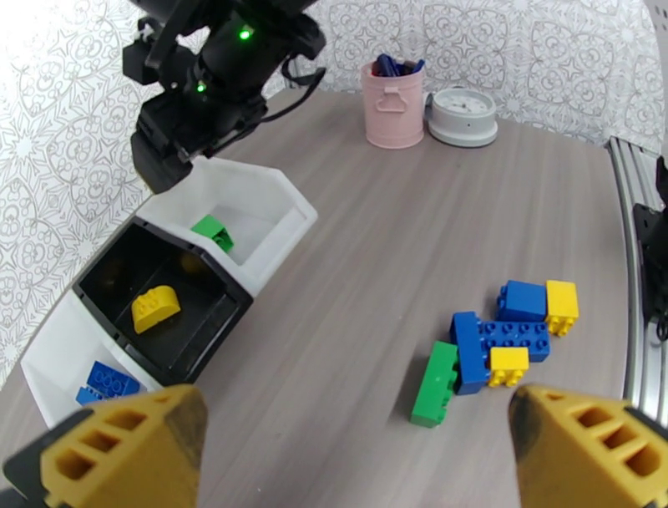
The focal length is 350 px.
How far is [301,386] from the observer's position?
0.281 m

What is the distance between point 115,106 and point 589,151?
786 mm

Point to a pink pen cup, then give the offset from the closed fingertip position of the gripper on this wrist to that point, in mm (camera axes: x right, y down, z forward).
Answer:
(392, 105), offset (57, -237, 360)

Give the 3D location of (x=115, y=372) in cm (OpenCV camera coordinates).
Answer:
(-24.2, 13.3, 27.5)

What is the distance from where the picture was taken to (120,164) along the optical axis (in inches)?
18.65

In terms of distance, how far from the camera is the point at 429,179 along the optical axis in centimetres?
44.7

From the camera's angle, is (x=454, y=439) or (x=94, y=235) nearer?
(x=454, y=439)

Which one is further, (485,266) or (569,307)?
(485,266)

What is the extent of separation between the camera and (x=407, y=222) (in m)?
0.399

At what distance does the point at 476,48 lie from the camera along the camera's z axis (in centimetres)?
54.2

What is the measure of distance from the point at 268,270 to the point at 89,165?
0.377 meters

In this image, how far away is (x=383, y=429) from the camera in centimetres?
24.7

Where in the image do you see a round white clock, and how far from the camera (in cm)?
[463, 118], 46.6 cm

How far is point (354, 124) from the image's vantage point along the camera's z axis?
57.0 cm

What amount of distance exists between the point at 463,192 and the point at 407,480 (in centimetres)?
33.5

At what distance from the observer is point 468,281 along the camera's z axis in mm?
333

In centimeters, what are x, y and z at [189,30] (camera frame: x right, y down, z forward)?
(-10.2, -13.5, 17.0)

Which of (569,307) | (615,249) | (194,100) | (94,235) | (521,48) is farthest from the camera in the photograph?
(521,48)

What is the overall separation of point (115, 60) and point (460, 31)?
1.989 feet
